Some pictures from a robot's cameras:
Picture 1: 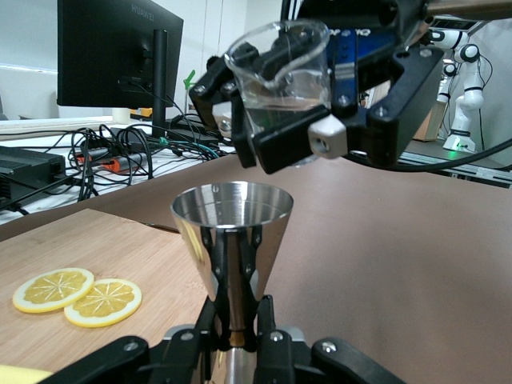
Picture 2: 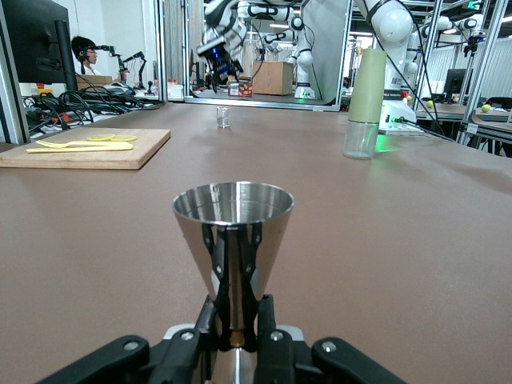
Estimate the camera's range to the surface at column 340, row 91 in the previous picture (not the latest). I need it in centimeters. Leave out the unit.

16

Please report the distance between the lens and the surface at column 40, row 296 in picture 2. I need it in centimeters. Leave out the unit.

23

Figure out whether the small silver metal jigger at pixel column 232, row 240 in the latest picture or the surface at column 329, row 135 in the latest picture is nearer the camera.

small silver metal jigger at pixel column 232, row 240 in the latest picture

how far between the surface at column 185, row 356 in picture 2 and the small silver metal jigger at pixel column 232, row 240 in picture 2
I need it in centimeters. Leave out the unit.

4

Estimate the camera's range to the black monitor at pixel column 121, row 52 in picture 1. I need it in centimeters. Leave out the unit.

85

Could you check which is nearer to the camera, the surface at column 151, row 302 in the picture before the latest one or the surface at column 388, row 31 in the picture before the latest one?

surface at column 388, row 31 in the picture before the latest one

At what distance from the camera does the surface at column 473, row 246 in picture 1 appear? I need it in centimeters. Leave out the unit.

55

